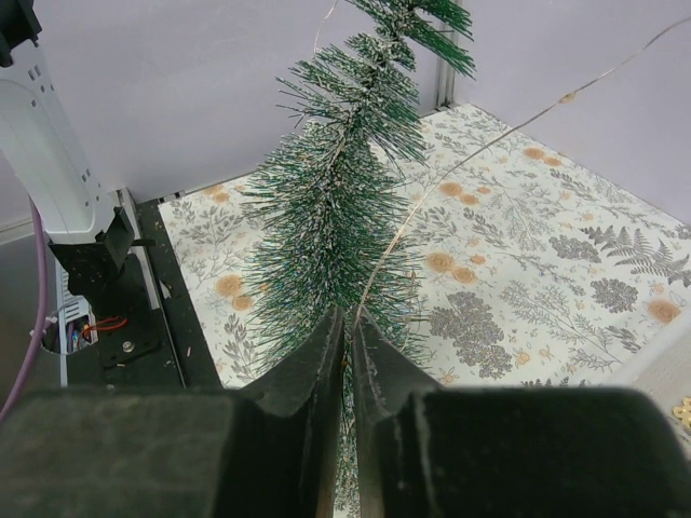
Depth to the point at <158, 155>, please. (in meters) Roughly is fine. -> Approximately 0.79 meters.
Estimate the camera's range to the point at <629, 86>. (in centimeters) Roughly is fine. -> It's roughly 63 centimeters from the lens.
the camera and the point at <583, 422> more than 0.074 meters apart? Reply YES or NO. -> NO.
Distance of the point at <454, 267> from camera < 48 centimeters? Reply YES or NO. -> NO.
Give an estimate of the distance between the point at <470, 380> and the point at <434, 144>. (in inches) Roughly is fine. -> 21 inches
